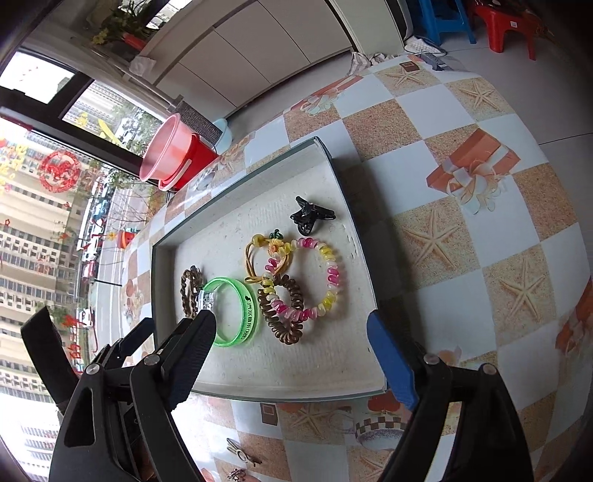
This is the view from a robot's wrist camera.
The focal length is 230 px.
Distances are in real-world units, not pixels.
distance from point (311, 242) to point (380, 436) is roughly 0.180 m
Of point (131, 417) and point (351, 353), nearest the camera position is point (131, 417).
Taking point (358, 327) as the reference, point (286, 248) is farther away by 0.036 m.
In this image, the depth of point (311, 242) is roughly 0.194 m.
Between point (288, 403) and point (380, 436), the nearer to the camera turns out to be point (380, 436).
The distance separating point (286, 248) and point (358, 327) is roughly 0.091 m.
